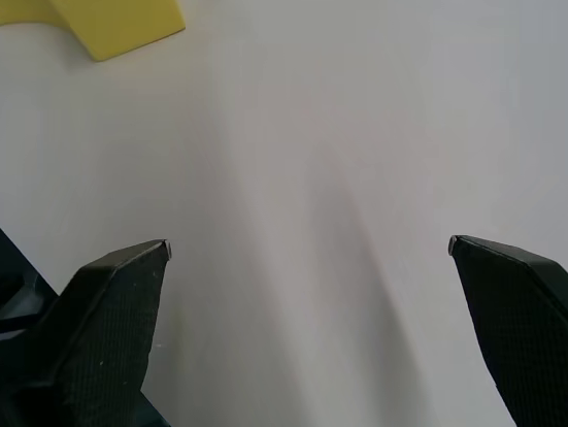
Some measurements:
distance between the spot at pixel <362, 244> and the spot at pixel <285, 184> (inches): 1.6
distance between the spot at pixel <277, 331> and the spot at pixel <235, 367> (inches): 0.7
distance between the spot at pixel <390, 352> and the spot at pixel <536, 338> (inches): 3.0
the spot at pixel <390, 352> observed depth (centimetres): 13.7
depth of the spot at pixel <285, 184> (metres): 0.167
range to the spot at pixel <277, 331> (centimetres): 14.3
